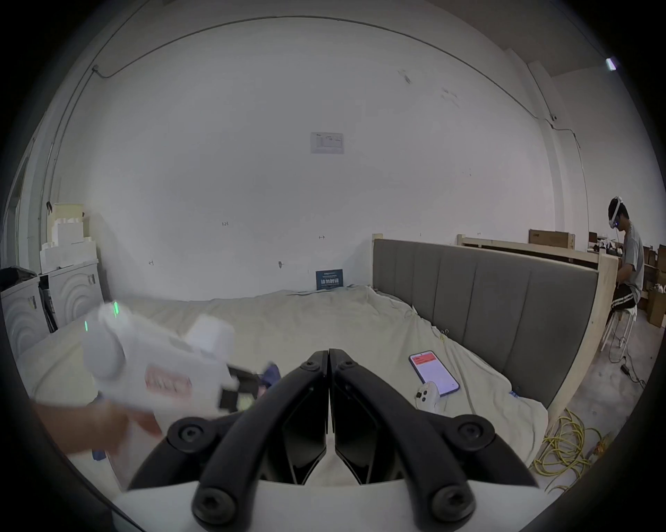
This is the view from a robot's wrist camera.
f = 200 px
Query: Depth to the spot at (241, 262), please. (Unit: millimetres) Roughly is fine.
Result: 1150 mm
Query: In this image, is the spot at (368, 367) over 200 mm away from the camera? (yes/no)
Result: yes
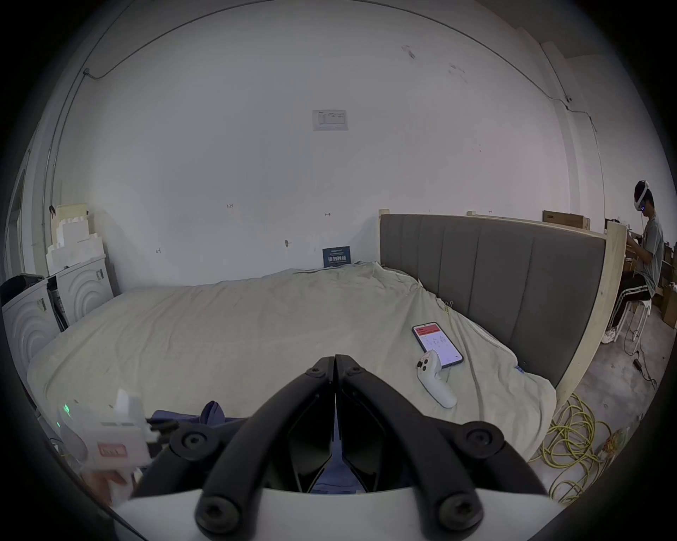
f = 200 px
Query: Depth to the spot at (263, 149), please. (Unit: millimetres) Roughly is fine.
Result: 1038 mm
Query: In this image, is the spot at (230, 304) over 500 mm away from the camera? (yes/no)
Result: yes
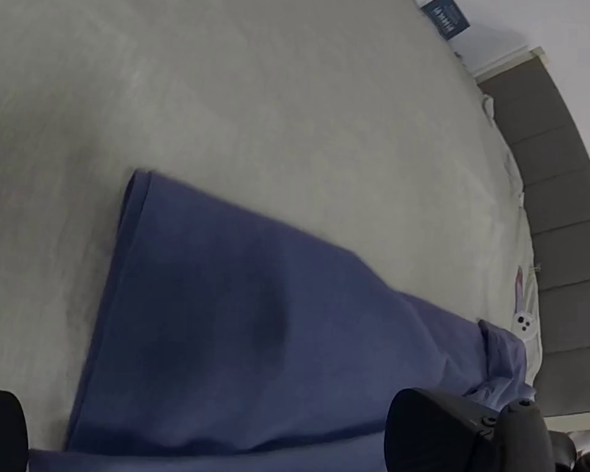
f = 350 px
Query: Depth to the spot at (272, 68), please. (Unit: millimetres) Roughly is fine.
Result: 214 mm
Query: In this image, is the spot at (296, 465) over 60 mm away from the camera? (yes/no)
Result: yes
